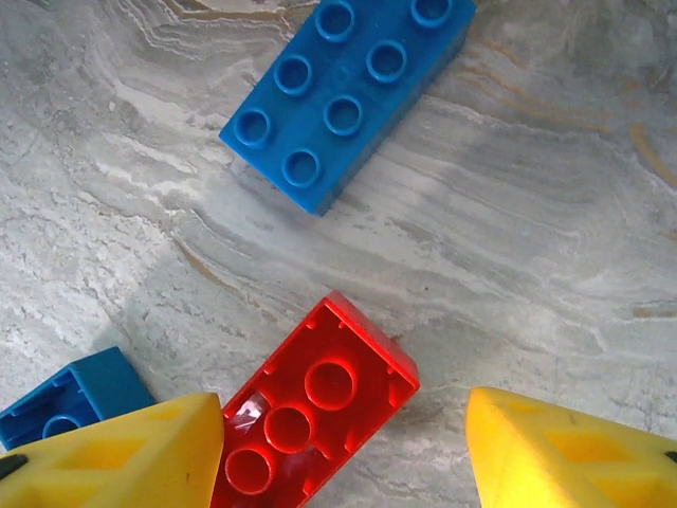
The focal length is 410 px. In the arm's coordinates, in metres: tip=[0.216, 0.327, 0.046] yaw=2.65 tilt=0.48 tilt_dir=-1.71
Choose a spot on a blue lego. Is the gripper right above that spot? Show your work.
Blue lego: pixel (363, 58)
Going straight down, the gripper lands at: (350, 397)
Gap right in the image ≈ 0.006 m
Gap up in the image ≈ 0.082 m
Image right, in the arm's axes = (cos(yaw), sin(yaw)) = (cos(2.65), sin(2.65)) = (-0.882, 0.472)
Image up, in the arm's axes = (-sin(yaw), cos(yaw)) = (-0.472, -0.882)
Move = gap right × image right + gap up × image up = 0.006 × (-0.882, 0.472) + 0.082 × (-0.472, -0.882) = (-0.044, -0.069) m
New position = tip + move = (0.216, 0.327) + (-0.044, -0.069) = (0.172, 0.258) m
Length of the move = √((-0.044)² + (-0.069)²) = 0.082 m
Lined up (within 0.02 m)? 0.082 ≥ 0.02, so no
